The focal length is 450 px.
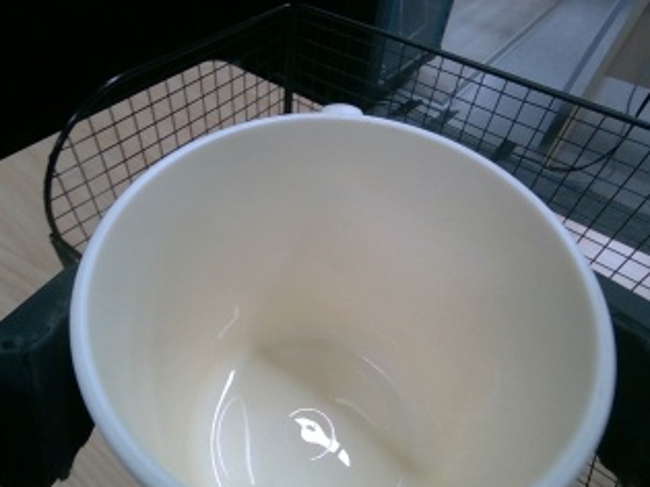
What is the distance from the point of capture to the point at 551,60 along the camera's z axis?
1.666m

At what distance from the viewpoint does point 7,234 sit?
348 mm

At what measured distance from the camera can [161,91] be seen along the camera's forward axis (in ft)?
1.716

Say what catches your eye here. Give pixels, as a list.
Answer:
- mug (341, 308)
- basket (186, 100)

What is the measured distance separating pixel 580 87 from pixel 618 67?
12.5 centimetres

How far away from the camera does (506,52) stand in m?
1.752

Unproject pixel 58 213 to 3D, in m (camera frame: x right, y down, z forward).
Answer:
(-0.231, -0.026, 0.369)

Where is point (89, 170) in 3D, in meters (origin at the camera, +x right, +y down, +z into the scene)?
(-0.225, -0.070, 0.409)

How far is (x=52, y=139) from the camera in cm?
43.6

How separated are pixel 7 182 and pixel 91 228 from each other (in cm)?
11.2

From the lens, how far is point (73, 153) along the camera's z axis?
0.423 metres

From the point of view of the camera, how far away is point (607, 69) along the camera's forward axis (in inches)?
56.79

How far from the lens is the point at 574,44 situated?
1599 mm
